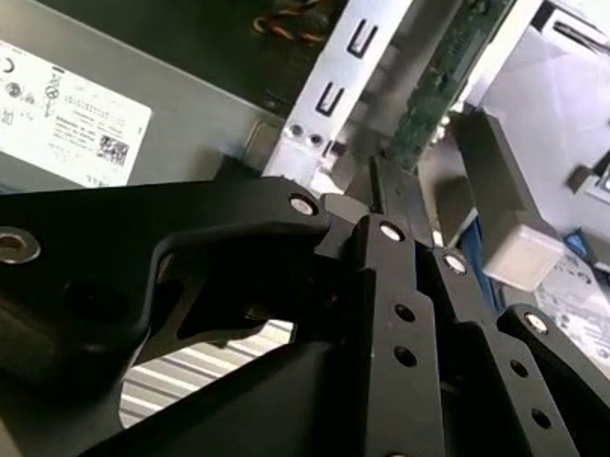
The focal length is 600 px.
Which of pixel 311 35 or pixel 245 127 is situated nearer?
pixel 245 127

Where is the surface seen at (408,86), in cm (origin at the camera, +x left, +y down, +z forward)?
(-6.2, -8.6, 35.3)

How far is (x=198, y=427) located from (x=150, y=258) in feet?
0.08

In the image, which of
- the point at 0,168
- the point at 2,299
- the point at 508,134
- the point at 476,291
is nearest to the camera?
the point at 2,299

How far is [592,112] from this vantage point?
0.35 meters

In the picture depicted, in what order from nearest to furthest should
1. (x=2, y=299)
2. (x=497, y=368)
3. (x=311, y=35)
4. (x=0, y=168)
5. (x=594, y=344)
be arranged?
1. (x=2, y=299)
2. (x=497, y=368)
3. (x=0, y=168)
4. (x=311, y=35)
5. (x=594, y=344)

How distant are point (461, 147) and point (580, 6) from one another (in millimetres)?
104

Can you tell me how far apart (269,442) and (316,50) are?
23.1 cm

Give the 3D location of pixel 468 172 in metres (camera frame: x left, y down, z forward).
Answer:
(-0.095, -0.032, 0.337)

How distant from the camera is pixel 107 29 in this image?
8.08 inches

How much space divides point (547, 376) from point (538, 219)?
6.44 inches

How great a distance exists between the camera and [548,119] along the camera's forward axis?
0.35 meters

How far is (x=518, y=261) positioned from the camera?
0.25m

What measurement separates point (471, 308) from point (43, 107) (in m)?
0.17

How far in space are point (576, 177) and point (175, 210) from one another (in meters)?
0.34

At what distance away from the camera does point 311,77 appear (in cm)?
18.6

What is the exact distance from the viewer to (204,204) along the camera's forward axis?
4.02 inches

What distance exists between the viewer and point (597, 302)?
34.5cm

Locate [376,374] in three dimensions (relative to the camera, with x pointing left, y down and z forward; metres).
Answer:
(-0.009, 0.018, 0.075)

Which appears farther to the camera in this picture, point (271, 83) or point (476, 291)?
point (271, 83)

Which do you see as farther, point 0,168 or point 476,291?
point 0,168

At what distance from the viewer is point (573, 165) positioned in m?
0.37

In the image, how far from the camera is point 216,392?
2.89 inches
